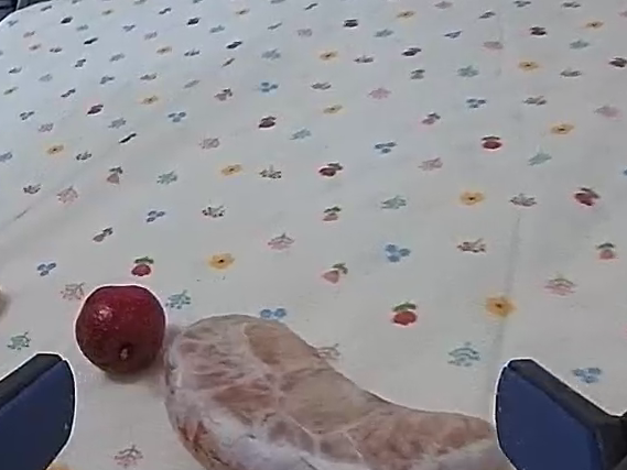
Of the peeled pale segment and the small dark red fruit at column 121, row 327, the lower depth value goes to the peeled pale segment.
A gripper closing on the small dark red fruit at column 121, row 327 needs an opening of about 2.5cm.
